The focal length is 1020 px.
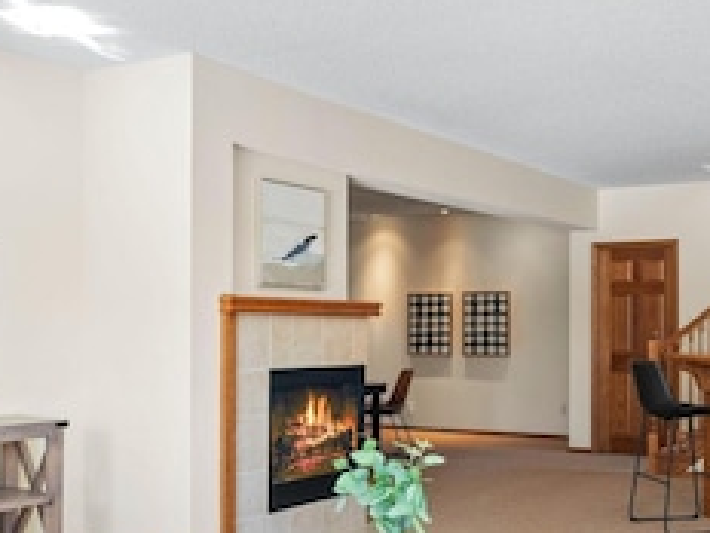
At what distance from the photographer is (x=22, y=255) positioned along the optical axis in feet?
16.5

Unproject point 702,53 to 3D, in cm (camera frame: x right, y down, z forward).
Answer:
(165, -100, 486)

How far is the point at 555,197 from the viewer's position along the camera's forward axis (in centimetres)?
861

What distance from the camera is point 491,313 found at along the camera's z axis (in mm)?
10941

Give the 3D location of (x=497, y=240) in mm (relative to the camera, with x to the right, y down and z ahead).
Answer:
(1536, -263, 10935)

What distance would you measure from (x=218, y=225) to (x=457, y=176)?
2496mm

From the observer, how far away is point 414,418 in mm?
11462

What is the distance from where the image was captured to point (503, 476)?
7.93 metres

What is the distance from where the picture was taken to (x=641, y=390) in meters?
6.08

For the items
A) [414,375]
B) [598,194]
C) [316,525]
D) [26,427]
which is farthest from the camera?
[414,375]

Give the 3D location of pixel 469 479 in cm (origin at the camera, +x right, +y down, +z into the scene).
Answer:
(90, 166, 779)

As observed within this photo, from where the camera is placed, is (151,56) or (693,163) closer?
(151,56)

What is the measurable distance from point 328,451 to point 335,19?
7.96ft

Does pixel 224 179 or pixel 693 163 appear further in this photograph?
pixel 693 163

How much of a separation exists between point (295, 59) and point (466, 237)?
20.7 ft

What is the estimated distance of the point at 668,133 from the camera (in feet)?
22.1

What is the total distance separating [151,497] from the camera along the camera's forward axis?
16.2ft

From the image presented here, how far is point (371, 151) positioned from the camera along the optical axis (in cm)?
623

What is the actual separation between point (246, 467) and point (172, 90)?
74.0 inches

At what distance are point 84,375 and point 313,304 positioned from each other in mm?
1241

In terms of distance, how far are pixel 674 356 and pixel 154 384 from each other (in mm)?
3905

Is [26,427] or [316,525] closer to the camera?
[26,427]

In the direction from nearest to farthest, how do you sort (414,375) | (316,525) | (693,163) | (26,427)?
(26,427) < (316,525) < (693,163) < (414,375)
